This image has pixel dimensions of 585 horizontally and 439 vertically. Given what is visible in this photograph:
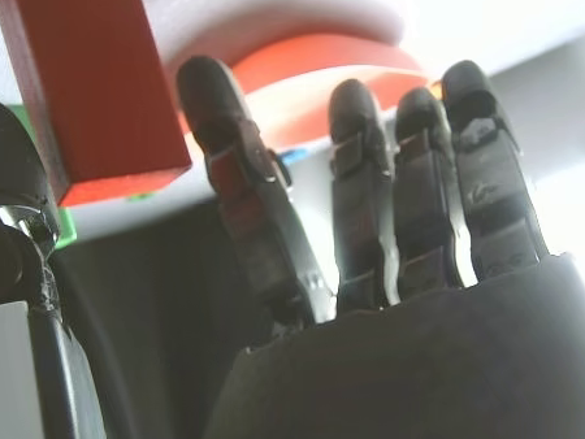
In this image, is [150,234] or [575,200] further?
[150,234]

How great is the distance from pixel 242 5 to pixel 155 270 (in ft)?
2.26

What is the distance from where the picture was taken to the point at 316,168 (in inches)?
21.65

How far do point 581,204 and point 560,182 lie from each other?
0.101 feet

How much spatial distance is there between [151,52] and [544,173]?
15.70 inches

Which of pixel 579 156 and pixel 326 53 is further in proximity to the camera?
pixel 579 156

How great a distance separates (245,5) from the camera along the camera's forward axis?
16.2 centimetres

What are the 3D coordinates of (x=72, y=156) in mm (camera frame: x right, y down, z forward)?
(-50, -14, 105)

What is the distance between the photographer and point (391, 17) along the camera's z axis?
198mm

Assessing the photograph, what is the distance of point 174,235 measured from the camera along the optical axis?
0.81m

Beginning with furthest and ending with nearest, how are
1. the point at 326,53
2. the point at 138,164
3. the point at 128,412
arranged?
the point at 128,412
the point at 326,53
the point at 138,164

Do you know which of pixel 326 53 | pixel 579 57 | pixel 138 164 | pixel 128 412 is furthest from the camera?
pixel 128 412

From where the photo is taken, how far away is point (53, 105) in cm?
10.5

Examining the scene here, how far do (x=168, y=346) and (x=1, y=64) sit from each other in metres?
0.68

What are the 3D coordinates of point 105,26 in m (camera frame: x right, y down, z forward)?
(-0.045, -0.047, 0.114)

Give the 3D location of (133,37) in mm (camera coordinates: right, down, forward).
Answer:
(-40, -46, 117)

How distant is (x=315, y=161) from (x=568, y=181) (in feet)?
0.94

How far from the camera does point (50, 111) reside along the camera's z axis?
0.347ft

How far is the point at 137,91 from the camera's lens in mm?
115

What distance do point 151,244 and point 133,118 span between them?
28.42 inches

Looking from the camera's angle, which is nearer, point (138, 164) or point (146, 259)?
point (138, 164)

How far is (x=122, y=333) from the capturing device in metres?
0.74

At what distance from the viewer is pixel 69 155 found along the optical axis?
105mm
